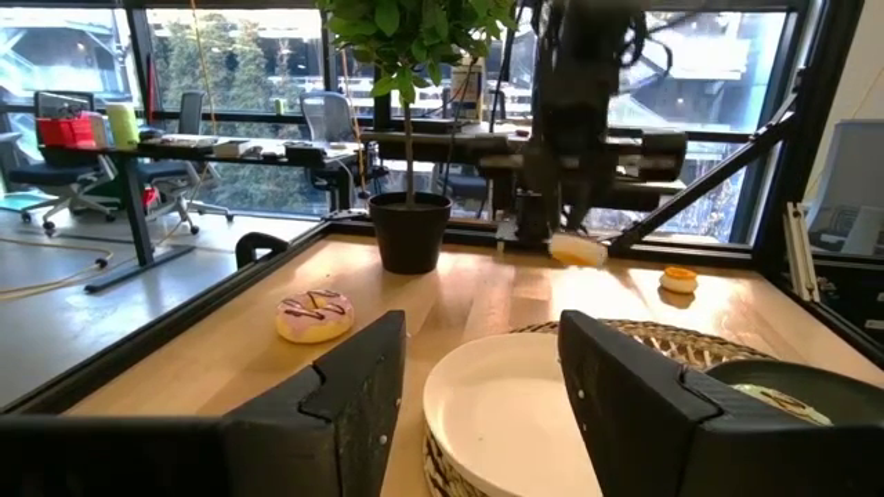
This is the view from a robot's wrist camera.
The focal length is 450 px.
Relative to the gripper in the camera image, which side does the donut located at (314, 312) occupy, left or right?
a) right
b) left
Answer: b
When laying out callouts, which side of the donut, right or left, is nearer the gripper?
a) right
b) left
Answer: a
